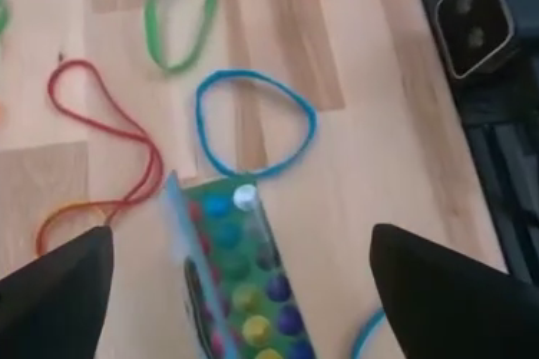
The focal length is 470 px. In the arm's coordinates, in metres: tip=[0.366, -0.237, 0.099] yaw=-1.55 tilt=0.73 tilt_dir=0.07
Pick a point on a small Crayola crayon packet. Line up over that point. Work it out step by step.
Small Crayola crayon packet: at (237, 316)
Spot straight below the gripper: (246, 249)
Gap right in the image ≈ -0.002 m
Gap up in the image ≈ -0.016 m
Image right, in the arm's axes = (cos(yaw), sin(yaw)) = (cos(-1.55), sin(-1.55)) = (0.021, -1.000)
Image up, in the arm's axes = (-sin(yaw), cos(yaw)) = (1.000, 0.021)
Move = gap right * image right + gap up * image up = -0.002 * (0.021, -1.000) + (-0.016) * (1.000, 0.021) = (-0.016, 0.002) m
Target = tip + move = (0.366, -0.237) + (-0.016, 0.002) = (0.350, -0.235) m
Length of the move = sqrt((-0.016)^2 + 0.002^2) = 0.016 m
Lined up before the move (within 0.02 m)? 0.016 < 0.02, so yes
